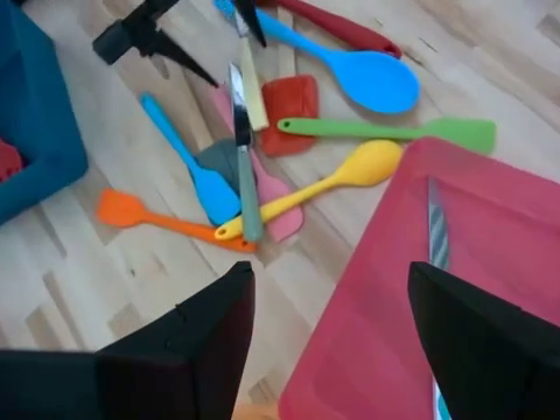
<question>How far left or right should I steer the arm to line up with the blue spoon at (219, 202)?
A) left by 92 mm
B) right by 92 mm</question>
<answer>A)</answer>
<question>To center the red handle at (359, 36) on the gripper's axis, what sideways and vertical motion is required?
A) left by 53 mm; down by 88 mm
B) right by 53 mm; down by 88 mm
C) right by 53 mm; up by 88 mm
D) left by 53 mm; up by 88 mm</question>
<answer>C)</answer>
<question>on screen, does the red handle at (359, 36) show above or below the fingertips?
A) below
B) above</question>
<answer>B)</answer>
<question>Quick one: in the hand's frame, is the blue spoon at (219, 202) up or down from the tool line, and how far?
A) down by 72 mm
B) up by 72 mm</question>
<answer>A)</answer>
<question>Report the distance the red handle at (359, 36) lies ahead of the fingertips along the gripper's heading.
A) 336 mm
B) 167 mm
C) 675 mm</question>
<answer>A)</answer>
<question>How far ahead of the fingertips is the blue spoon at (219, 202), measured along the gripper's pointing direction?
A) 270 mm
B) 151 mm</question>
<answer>A)</answer>
